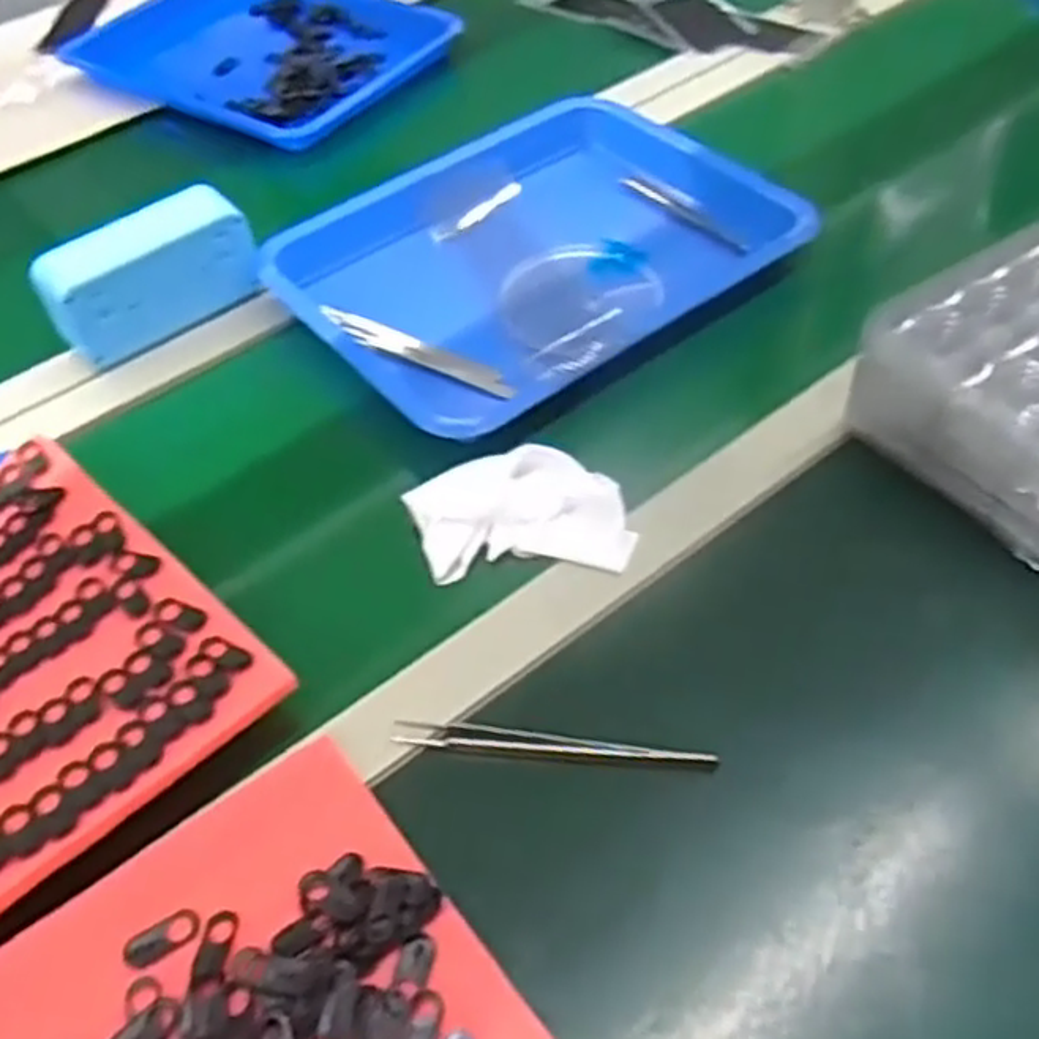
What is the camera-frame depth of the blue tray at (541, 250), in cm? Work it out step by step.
Edges: (262, 279), (817, 214)
Real size across the line of sight ≈ 40.2 cm
Size in the image = √((817 − 262)² + (279 − 214)²) = 559 px
Focal length ≈ 1020 px
Depth = focal length × real size / size in the image = 1020 × 40.2 / 559 = 73.4 cm
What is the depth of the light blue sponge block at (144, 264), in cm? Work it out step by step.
Edges: (52, 322), (250, 227)
Real size across the line of sight ≈ 15.3 cm
Size in the image = √((250 − 52)² + (322 − 227)²) = 220 px
Depth = focal length × real size / size in the image = 1020 × 15.3 / 220 = 70.9 cm
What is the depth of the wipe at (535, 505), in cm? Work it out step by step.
Edges: (409, 514), (624, 499)
Real size across the line of sight ≈ 11.9 cm
Size in the image = √((624 − 409)² + (514 − 499)²) = 216 px
Depth = focal length × real size / size in the image = 1020 × 11.9 / 216 = 56.2 cm
